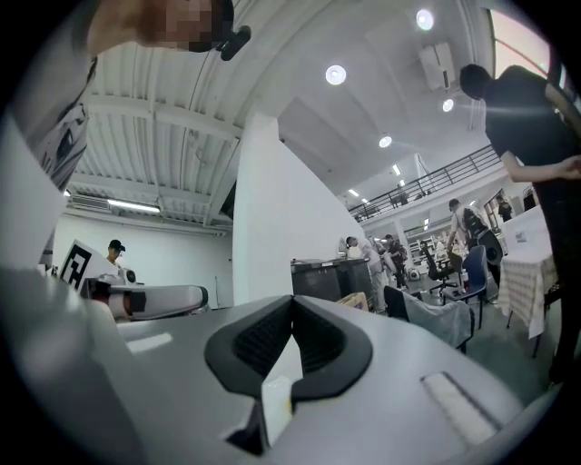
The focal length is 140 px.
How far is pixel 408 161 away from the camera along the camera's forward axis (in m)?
4.74

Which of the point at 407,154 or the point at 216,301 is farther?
the point at 407,154

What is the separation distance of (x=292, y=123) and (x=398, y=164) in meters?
4.98

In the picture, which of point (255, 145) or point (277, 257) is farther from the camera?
point (255, 145)

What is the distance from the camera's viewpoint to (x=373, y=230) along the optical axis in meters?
5.28

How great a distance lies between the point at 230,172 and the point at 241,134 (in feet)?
1.84

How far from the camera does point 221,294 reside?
11.302 ft

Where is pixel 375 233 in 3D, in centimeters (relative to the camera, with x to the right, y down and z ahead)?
(341.9, 21.1, 525.5)

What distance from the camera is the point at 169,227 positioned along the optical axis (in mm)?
2898

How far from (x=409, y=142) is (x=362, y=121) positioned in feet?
8.01

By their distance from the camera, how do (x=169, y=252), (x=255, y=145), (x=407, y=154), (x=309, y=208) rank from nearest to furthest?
1. (x=255, y=145)
2. (x=309, y=208)
3. (x=169, y=252)
4. (x=407, y=154)

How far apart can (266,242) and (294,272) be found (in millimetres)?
389

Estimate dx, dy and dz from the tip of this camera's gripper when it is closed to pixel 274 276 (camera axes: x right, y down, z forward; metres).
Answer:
(-0.083, 0.173, 0.520)

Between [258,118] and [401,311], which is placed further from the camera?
[258,118]

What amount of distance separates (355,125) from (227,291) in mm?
7058

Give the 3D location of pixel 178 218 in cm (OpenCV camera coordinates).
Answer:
(-324.0, -29.3, 319.1)

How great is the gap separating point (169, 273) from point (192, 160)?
300.4cm

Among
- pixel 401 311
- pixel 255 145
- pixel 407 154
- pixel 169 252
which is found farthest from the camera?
pixel 407 154

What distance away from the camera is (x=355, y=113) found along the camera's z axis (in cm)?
369.4

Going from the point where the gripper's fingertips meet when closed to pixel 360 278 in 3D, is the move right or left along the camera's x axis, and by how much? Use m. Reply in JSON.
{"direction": "right", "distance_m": 0.840}

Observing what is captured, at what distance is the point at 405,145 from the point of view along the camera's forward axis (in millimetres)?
4414

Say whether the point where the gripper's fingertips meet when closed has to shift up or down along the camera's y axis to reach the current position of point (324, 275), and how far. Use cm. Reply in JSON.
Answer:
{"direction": "down", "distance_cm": 34.7}

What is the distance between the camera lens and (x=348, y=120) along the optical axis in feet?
13.01

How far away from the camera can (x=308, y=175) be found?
112.80 inches

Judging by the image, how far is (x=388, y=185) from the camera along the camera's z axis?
18.848ft

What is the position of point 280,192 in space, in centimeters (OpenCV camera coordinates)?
(-7.8, -22.1, 82.7)

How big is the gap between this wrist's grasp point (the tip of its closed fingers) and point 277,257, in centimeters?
57.5
